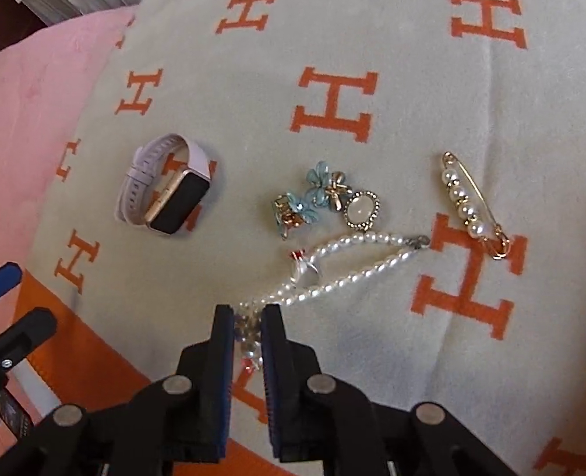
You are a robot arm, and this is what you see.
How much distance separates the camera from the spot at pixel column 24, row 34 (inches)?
Roughly 76.9 inches from the viewpoint.
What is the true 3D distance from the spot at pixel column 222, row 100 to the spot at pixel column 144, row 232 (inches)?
4.0 inches
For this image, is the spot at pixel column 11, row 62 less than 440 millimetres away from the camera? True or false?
False
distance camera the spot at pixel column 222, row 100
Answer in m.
It's about 0.216 metres away.
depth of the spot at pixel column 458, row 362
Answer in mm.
I'd say 135 millimetres.
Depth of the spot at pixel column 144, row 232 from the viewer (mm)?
About 219 millimetres.
